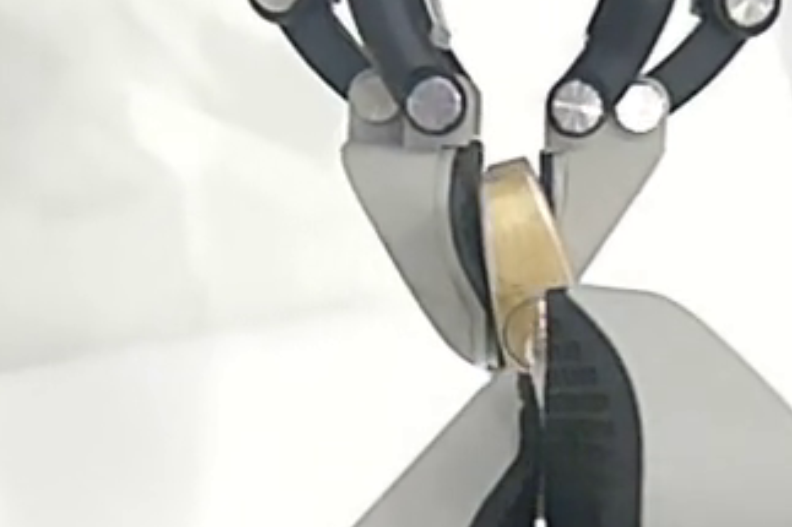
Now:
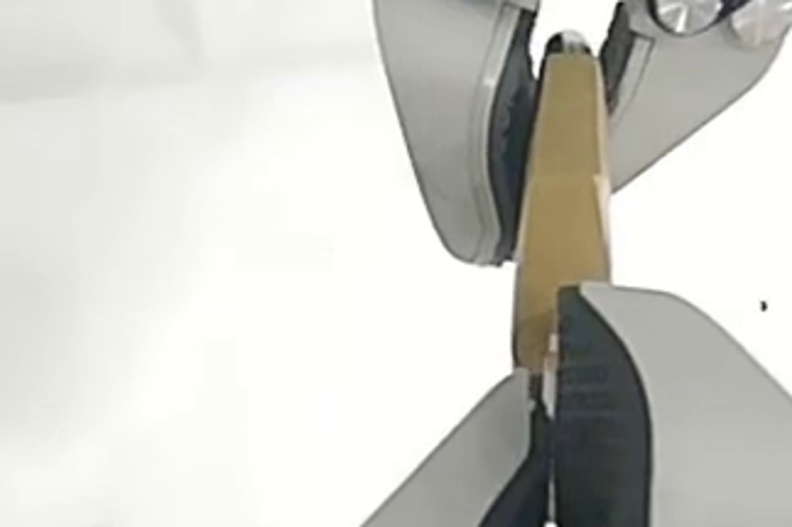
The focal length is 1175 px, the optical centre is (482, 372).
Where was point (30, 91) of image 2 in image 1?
[62, 360]
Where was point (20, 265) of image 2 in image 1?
[58, 500]
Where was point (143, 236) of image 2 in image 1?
[162, 471]
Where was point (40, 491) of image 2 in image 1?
out of view
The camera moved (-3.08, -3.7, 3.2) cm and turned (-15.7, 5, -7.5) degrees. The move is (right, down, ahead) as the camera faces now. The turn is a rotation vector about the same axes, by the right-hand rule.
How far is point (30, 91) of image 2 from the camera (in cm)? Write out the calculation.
Same point in image 1: (62, 360)
Lens distortion: too large to triangulate
Depth by eye ≈ 22.8 cm
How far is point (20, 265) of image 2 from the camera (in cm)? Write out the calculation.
Same point in image 1: (58, 500)
Lens distortion: small
Without the rotation = (58, 500) rotated by (15.7, -5, 7.5) degrees = (-62, 108)
Shift in y = 108 − 265 = -157 px
Pixels from centre = 108 − 372 = -264 px
Depth = (focal length × move down − pixels from centre × move ahead) ÷ shift = (1175 × (-3.7) − (-264) × 3.2) ÷ (-157) = (-4347.5 − (-844.8)) ÷ (-157) = -3502.7 ÷ (-157) = 22.3 cm
